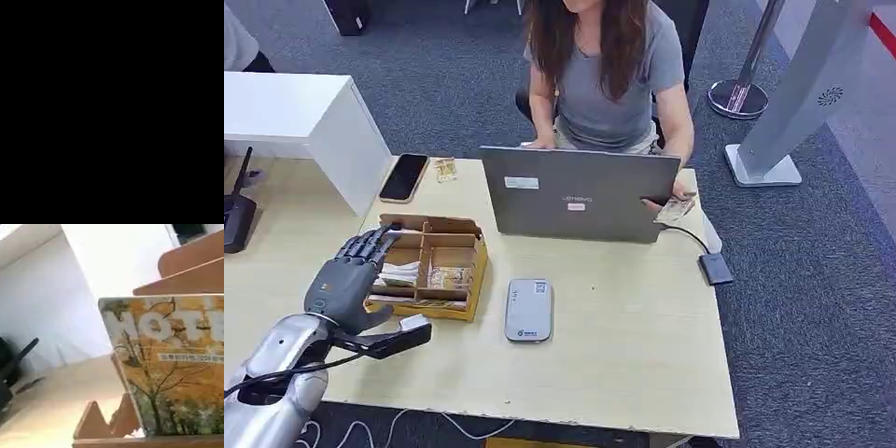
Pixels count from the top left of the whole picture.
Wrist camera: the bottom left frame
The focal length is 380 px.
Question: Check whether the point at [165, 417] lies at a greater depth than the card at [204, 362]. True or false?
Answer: True

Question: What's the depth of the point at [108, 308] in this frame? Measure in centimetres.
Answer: About 12.6 centimetres

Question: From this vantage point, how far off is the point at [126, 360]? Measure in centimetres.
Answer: About 13.6 centimetres

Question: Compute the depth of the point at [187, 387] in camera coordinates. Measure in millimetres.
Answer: About 131 millimetres

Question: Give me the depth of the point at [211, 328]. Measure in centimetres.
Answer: About 11.5 centimetres

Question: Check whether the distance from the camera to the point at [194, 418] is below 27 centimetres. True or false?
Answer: True

